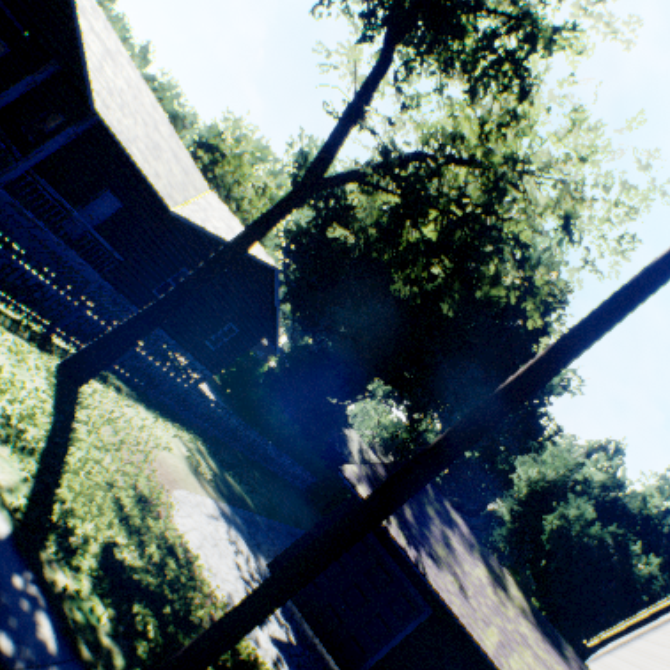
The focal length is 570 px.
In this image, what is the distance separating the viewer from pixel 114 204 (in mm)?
23059

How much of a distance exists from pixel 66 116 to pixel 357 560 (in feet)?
68.3

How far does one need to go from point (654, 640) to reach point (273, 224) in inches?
748

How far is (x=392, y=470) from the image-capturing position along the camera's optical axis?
1899cm

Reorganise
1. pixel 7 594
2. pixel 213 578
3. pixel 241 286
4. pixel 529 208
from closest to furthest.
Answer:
pixel 7 594, pixel 213 578, pixel 529 208, pixel 241 286

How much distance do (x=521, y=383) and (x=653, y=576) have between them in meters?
51.3

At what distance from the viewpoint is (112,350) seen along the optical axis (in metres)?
14.0

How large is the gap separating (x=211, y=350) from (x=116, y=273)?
7.79 m

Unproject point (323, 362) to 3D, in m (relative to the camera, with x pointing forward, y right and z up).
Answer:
(44.23, -0.69, -2.34)

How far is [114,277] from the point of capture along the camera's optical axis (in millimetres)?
22006

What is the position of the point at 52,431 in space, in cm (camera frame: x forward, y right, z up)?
(1095, -510, -185)

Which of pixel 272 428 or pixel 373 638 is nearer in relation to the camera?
pixel 373 638

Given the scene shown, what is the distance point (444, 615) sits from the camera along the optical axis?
14787 millimetres

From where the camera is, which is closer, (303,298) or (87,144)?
(87,144)

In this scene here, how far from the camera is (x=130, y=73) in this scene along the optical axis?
21762 millimetres

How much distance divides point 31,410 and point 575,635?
4549 centimetres

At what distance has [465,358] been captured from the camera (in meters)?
46.5

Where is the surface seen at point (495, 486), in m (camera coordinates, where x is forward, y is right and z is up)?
(71.43, 21.40, -20.23)

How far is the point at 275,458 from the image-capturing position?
3055 cm

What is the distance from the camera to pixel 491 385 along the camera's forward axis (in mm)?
45392

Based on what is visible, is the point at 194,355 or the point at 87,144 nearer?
the point at 87,144

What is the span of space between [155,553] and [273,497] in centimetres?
1623

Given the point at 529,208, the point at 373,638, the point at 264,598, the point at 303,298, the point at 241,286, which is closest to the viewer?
the point at 264,598
